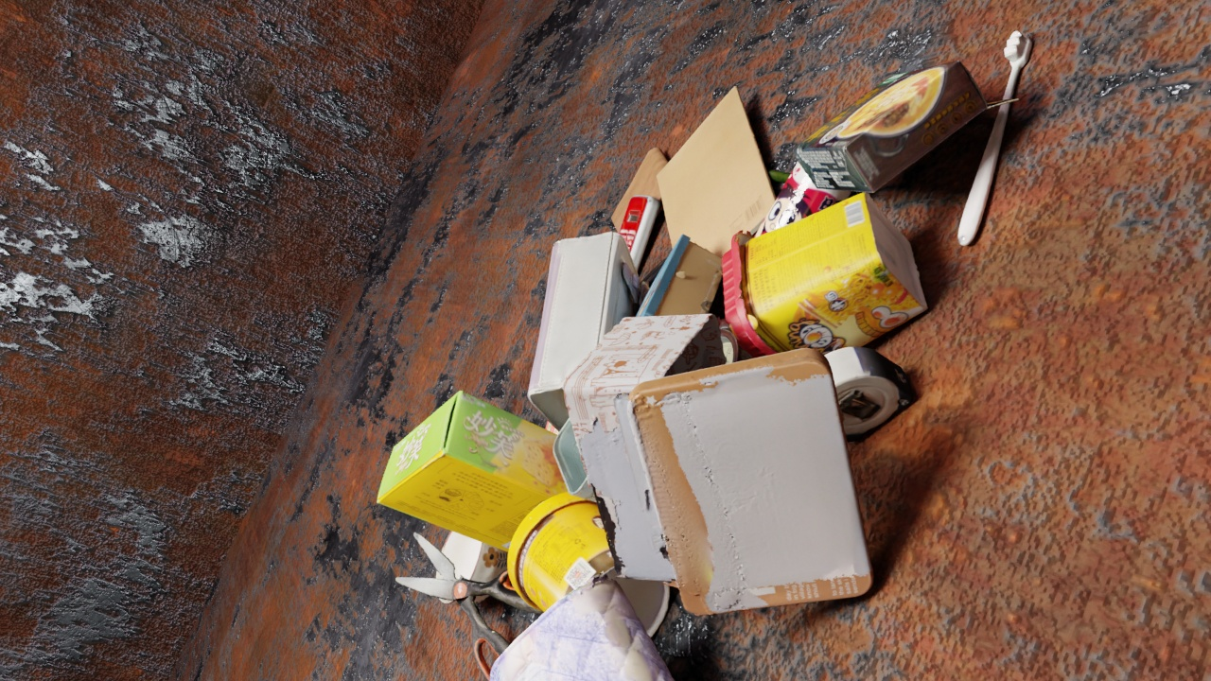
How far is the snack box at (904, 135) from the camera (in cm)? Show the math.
Opposite edges: (812, 183), (967, 69)
True size ~ 14.7 cm
Size in the image = sqrt((967 - 812)**2 + (183 - 69)**2) = 192 px
Focal length ~ 870 px
Depth = focal length * true size / size in the image = 870 * 14.7 / 192 = 66.6 cm
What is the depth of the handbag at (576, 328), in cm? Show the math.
Opposite edges: (596, 234), (562, 426)
True size ~ 20.6 cm
Size in the image = sqrt((596 - 562)**2 + (426 - 234)**2) = 195 px
Depth = focal length * true size / size in the image = 870 * 20.6 / 195 = 91.9 cm
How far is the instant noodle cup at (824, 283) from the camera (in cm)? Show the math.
Opposite edges: (725, 317), (914, 255)
True size ~ 15.4 cm
Size in the image = sqrt((914 - 725)**2 + (317 - 255)**2) = 199 px
Depth = focal length * true size / size in the image = 870 * 15.4 / 199 = 67.3 cm
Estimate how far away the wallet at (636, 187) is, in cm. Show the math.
Opposite edges: (661, 151), (616, 229)
True size ~ 11.7 cm
Size in the image = sqrt((661 - 616)**2 + (229 - 151)**2) = 90 px
Depth = focal length * true size / size in the image = 870 * 11.7 / 90 = 113.1 cm
